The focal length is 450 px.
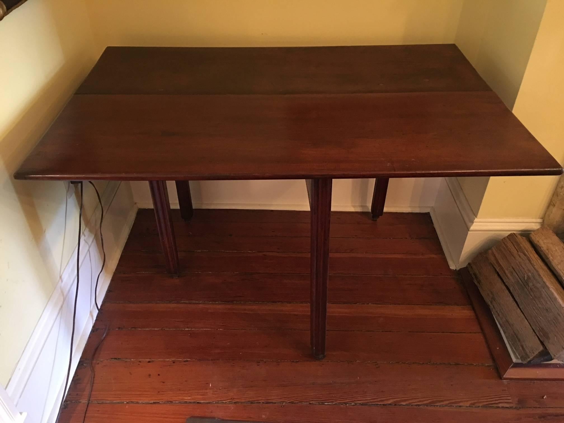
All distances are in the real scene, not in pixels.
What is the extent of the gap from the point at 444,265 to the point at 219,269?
0.96 metres

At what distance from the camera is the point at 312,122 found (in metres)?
1.23

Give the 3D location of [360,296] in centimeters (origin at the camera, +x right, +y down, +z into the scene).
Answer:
(31, 34, 178)

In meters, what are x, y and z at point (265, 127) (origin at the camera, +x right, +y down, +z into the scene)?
(-0.05, -0.23, 1.22)

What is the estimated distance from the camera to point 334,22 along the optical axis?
174cm

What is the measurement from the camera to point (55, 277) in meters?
1.46

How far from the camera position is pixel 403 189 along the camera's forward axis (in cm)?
213

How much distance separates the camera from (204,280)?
186cm

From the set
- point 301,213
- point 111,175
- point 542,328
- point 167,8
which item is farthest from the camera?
point 301,213

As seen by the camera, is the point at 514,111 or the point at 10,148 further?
the point at 514,111

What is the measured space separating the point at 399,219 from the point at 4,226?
163cm

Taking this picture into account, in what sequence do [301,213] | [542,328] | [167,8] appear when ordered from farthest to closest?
[301,213]
[167,8]
[542,328]

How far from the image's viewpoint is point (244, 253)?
1994 mm

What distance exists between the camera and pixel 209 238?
2070 mm

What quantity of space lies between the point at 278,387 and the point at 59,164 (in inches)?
37.8

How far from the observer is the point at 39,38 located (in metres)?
1.36

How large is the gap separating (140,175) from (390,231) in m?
1.34

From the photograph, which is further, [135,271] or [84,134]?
[135,271]

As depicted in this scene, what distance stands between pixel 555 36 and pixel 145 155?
123cm

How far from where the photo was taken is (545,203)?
5.46 feet

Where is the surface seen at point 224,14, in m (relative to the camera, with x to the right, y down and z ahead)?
(-0.22, -0.76, 1.73)

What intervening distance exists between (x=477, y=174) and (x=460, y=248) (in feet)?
2.81
